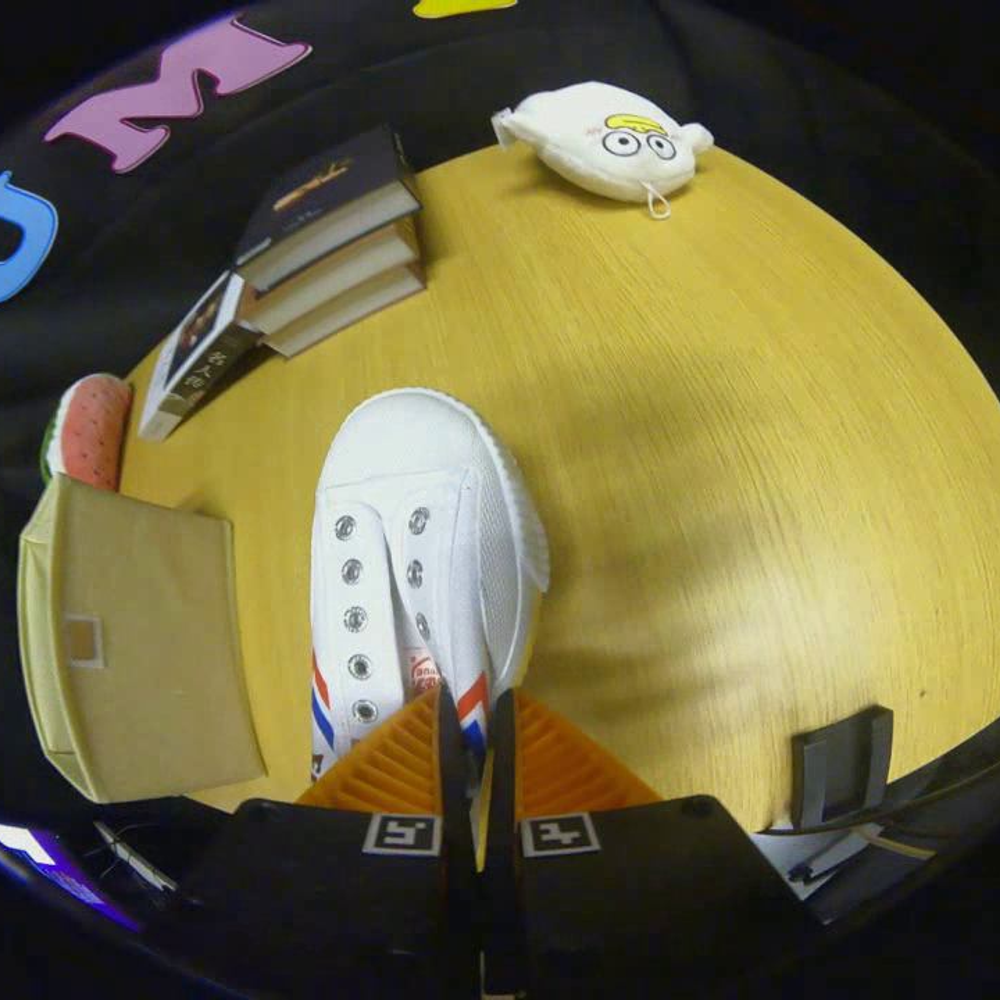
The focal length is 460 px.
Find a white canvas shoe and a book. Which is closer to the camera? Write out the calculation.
White canvas shoe: pixel (431, 557), depth ≈ 14.3 cm
Book: pixel (343, 192), depth ≈ 26.1 cm
Depths: 14.3 < 26.1
Closer to the camera: white canvas shoe
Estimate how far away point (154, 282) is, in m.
0.547
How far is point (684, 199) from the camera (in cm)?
26.5
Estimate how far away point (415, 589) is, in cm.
14.4
